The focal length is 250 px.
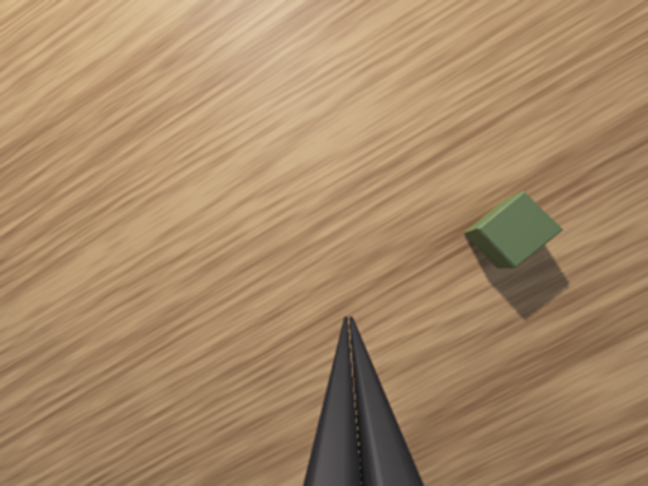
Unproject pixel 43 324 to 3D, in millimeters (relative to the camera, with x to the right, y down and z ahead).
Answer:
(-240, 70, 219)

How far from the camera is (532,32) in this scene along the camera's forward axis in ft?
0.609

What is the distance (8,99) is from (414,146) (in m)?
0.386

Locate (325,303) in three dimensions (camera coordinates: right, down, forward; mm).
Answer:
(1, 44, 187)

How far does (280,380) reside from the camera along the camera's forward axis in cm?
18.7

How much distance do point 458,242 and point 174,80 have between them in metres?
0.272

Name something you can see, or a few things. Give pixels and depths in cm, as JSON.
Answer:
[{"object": "block", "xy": [513, 230], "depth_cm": 15.4}]

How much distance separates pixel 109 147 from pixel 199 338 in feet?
0.614

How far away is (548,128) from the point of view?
178 mm

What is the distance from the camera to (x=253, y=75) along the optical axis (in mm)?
214

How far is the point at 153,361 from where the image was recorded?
7.94 inches

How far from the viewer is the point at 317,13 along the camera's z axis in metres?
0.211

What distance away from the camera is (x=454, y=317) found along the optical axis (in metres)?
0.174

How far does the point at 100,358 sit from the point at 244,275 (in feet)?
0.459

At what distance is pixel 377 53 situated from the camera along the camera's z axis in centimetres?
20.1

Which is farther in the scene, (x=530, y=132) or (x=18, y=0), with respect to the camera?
(x=18, y=0)

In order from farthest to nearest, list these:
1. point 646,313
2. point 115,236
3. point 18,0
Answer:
point 18,0 → point 115,236 → point 646,313

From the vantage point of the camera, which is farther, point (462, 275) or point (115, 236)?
point (115, 236)
